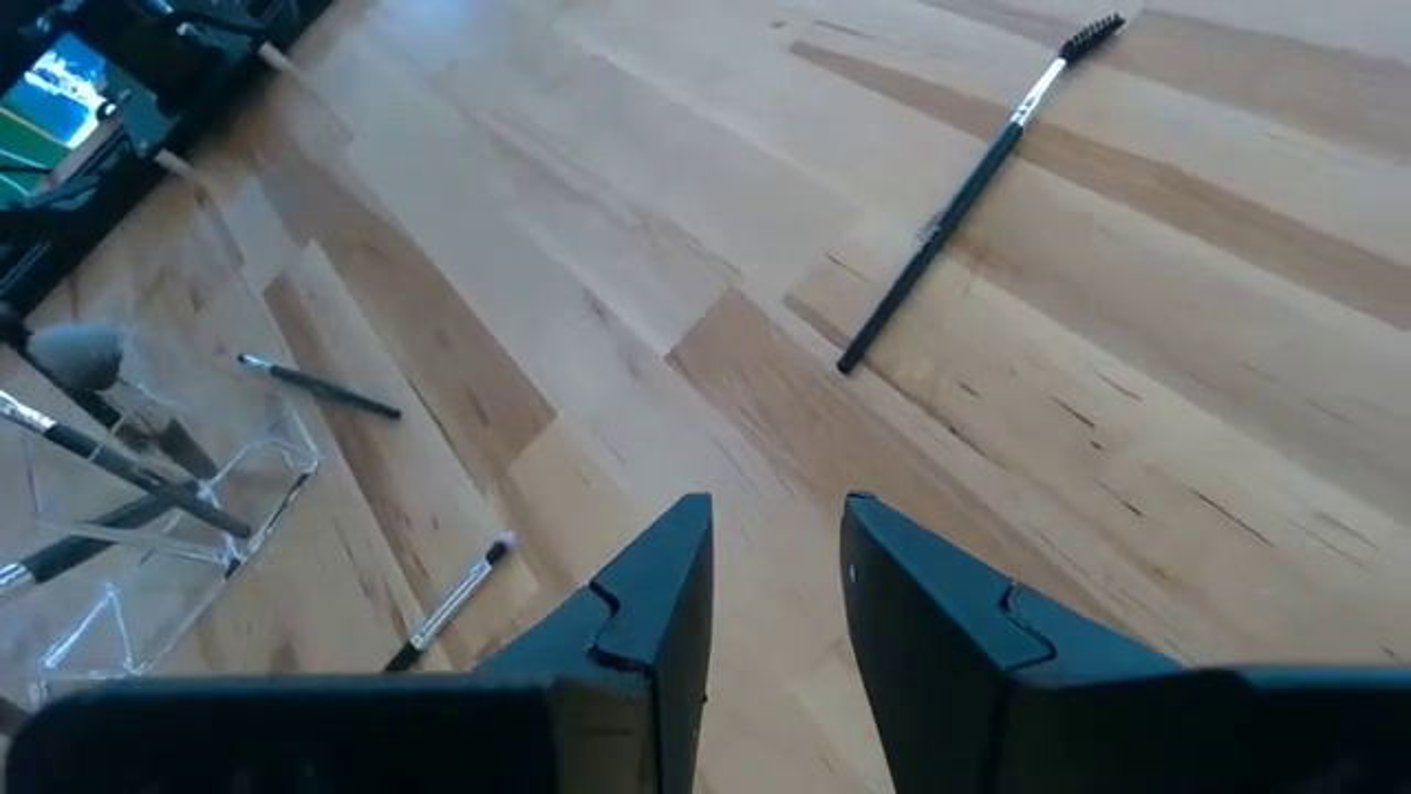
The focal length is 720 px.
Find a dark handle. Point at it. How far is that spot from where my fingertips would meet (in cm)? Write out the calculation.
Where the fingertips would meet: pixel (790, 519), depth: about 10.9 cm
Dark handle: pixel (1002, 146), depth: about 24.5 cm
Ahead = object depth - fingertip depth = 24.5 - 10.9 = 13.6 cm
Right of the fingertips: about 8.6 cm
Down from the fingertips: about -10.5 cm
Distance = sqrt(ahead^2 + right^2 + down^2) = sqrt(13.6^2 + 8.6^2 + (-10.5)^2) = 19.2 cm
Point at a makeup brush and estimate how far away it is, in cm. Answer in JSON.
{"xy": [1094, 34], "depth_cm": 24.8}
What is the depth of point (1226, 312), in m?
0.20
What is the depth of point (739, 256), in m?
0.28
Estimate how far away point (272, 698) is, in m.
0.03
